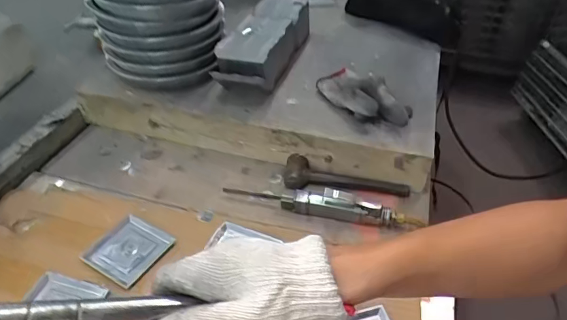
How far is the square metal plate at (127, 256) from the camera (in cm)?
57.2
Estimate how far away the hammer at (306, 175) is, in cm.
65.8
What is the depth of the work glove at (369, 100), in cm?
69.5
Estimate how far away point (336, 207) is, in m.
0.603
